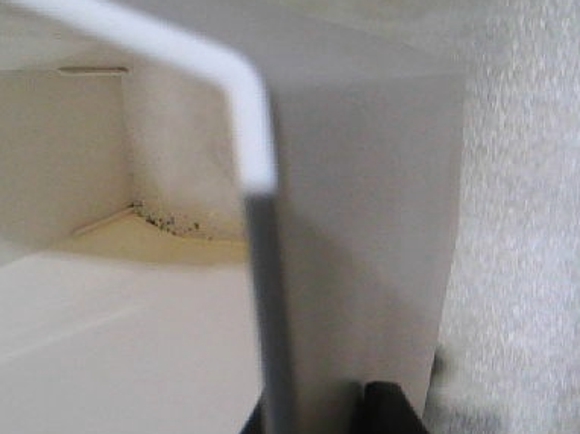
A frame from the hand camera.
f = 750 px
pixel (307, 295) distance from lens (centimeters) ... 7.7
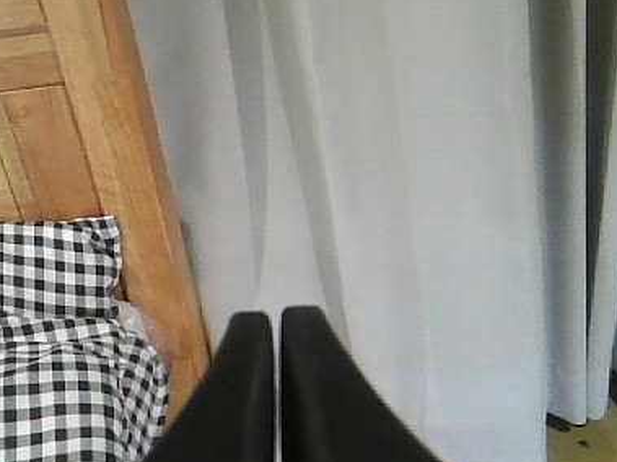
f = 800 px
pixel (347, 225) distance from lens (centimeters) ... 87.9
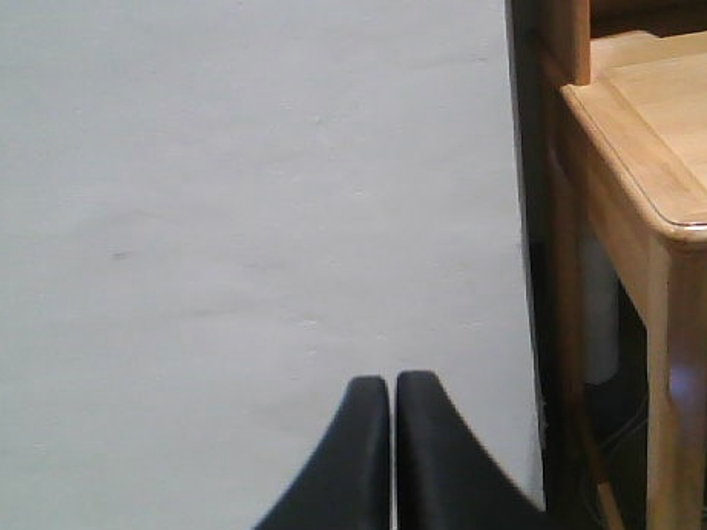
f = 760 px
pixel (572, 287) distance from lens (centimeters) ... 111.0
